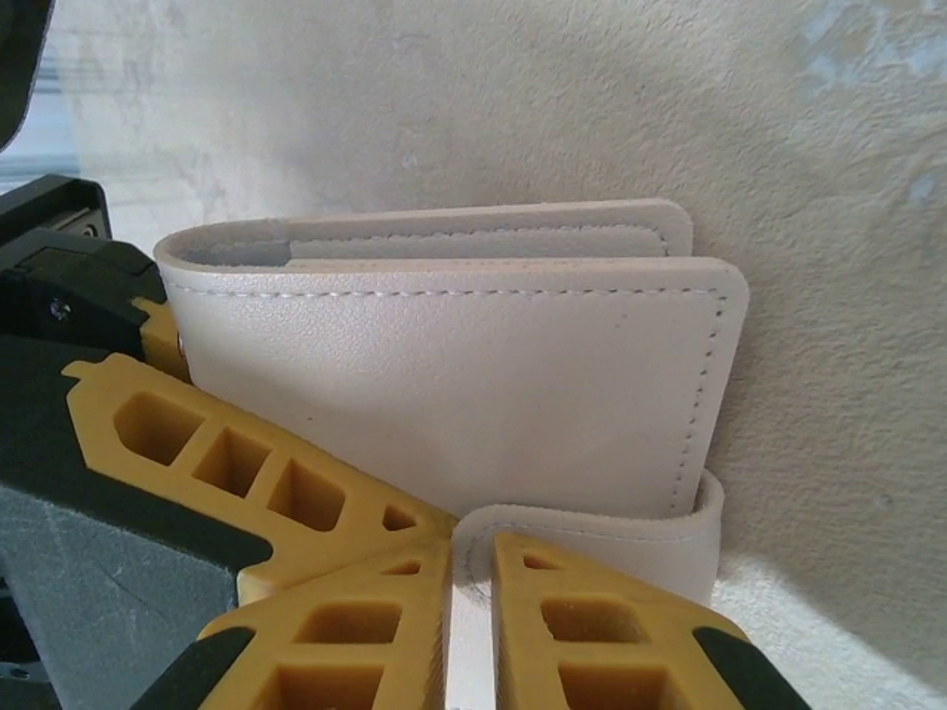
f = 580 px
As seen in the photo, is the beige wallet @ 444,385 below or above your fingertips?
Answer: above
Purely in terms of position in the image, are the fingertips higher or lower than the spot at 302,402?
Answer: lower
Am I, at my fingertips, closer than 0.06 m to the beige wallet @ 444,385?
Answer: yes
